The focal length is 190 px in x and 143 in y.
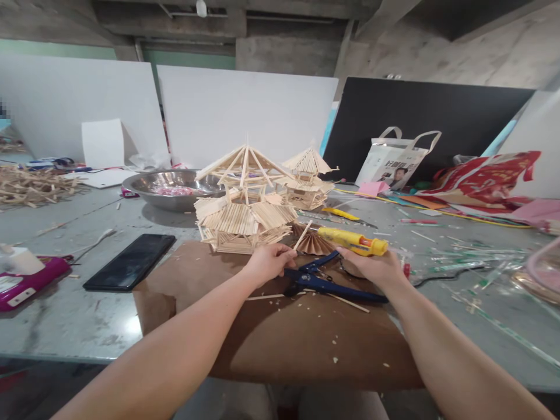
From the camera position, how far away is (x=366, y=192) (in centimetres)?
86.9

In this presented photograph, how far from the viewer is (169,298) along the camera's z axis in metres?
0.272

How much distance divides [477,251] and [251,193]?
2.009 feet

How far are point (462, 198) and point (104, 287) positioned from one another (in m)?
1.176

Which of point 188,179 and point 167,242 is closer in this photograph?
point 167,242

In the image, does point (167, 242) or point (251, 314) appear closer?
point (251, 314)

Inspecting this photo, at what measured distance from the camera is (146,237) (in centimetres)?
40.1

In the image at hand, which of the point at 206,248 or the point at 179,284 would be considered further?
the point at 206,248

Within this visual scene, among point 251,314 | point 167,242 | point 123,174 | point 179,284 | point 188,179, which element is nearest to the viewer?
point 251,314

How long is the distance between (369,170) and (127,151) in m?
1.228

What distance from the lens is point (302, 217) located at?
0.594 metres

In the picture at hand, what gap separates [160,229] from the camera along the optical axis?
44.7 cm

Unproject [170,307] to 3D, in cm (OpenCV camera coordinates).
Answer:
(-15.9, 19.0, 26.0)

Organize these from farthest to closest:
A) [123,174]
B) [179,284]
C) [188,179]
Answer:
[123,174] > [188,179] > [179,284]

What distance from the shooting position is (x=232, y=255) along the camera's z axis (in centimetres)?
39.0

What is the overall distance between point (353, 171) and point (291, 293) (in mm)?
931

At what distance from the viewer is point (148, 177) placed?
20.95 inches

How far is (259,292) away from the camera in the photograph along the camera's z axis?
313 millimetres

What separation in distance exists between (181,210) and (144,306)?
1.173ft

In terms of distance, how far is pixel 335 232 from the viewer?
0.310 meters

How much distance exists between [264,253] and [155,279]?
0.663 feet

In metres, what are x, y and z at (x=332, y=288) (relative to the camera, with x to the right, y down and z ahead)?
(0.087, 0.176, 0.319)

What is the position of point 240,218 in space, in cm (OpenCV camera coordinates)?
(-7.7, 2.2, 35.3)
